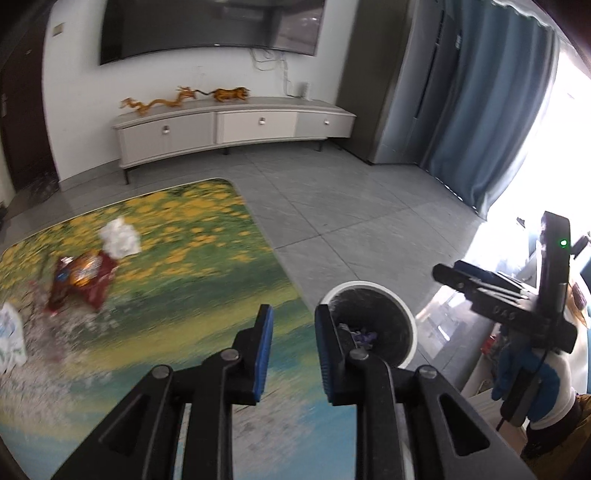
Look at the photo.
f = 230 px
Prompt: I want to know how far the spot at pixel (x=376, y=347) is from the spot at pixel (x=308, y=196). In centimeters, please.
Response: 92.9 centimeters

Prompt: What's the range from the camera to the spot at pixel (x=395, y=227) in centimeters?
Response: 124.4 centimeters

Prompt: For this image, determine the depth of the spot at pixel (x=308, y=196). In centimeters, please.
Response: 130.5 centimeters

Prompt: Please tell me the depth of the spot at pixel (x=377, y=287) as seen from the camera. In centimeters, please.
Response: 54.9 centimeters

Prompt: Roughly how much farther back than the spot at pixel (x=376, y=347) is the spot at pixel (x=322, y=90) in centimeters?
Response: 119.4 centimeters

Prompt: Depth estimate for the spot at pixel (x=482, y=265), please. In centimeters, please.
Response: 116.6 centimeters

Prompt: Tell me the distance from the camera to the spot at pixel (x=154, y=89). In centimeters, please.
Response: 104.1 centimeters

